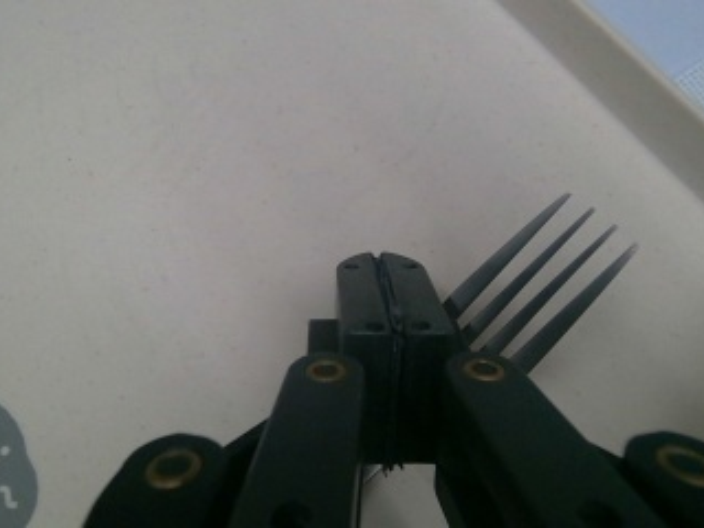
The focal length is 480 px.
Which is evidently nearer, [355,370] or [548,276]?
[355,370]

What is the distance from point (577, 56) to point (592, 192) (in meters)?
0.039

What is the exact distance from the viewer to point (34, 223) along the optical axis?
122 mm

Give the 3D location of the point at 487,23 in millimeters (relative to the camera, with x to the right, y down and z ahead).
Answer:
(40, -72, 144)

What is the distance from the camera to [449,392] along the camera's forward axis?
7.0cm

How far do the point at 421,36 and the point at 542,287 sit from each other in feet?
0.267

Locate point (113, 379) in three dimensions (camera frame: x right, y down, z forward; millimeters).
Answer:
(-56, 27, 111)

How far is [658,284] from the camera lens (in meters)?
0.120

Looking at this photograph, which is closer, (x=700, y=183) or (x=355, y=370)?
(x=355, y=370)

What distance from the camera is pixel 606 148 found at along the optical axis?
0.132 meters

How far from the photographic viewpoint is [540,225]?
12.5cm

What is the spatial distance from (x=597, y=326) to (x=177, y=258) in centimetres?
10.5

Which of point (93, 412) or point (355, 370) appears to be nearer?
point (355, 370)

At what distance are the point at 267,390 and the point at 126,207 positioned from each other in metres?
0.061

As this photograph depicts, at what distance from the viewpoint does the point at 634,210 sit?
0.126m

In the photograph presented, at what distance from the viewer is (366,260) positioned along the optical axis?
121 mm

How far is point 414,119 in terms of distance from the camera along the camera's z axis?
0.134 m

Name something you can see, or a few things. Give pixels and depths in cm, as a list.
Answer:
- fork (526,276): 12.0 cm
